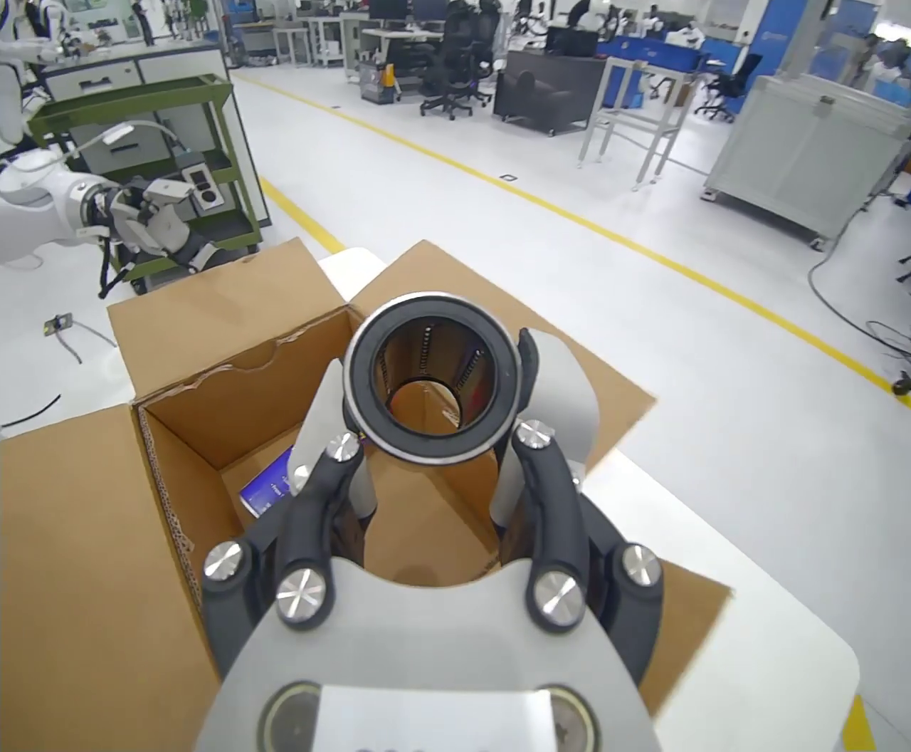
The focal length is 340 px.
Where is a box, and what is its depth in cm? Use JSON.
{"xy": [118, 500], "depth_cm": 24.1}
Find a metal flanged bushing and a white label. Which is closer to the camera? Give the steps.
Metal flanged bushing: pixel (441, 340), depth: about 11.7 cm
White label: pixel (359, 719), depth: about 4.3 cm
Comparison: 4.3 < 11.7
Closer to the camera: white label
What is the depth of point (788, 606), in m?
0.34
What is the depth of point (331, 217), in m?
2.06
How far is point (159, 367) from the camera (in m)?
0.32
